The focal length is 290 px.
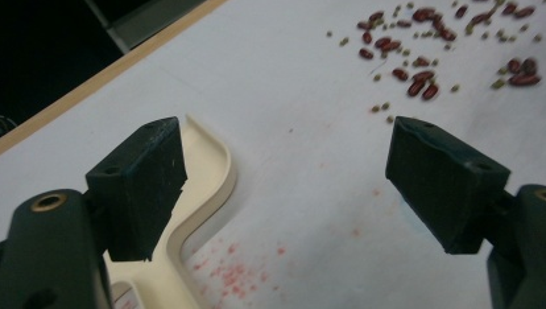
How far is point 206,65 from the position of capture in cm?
33.3

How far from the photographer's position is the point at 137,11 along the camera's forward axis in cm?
151.2

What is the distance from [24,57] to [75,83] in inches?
9.16

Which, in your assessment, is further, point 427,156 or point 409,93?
point 409,93

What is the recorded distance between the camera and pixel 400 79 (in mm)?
233

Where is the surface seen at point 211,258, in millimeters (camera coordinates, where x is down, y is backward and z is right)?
(67, -183, -39)

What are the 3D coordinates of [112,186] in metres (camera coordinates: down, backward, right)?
(0.008, -0.071, -0.040)

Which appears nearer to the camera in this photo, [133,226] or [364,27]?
[133,226]

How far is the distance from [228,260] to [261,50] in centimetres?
23.1

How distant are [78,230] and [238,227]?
13.7 cm

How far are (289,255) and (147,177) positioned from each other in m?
0.114

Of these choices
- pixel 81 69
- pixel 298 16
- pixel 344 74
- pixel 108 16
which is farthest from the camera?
pixel 81 69

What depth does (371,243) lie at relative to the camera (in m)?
0.162

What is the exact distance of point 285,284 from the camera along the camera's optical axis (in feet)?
0.531

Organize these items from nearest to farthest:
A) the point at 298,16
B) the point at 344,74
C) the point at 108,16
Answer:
the point at 344,74 → the point at 298,16 → the point at 108,16

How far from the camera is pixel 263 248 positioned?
0.583 feet

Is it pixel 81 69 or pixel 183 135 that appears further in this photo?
pixel 81 69

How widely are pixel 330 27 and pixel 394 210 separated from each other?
8.75 inches

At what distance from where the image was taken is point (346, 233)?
170mm

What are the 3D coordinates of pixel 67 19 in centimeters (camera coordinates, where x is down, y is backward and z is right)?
(-65.6, -137.1, -99.5)

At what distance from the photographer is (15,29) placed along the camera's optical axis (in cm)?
132.3

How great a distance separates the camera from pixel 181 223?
18.3 centimetres

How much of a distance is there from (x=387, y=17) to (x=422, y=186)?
259mm
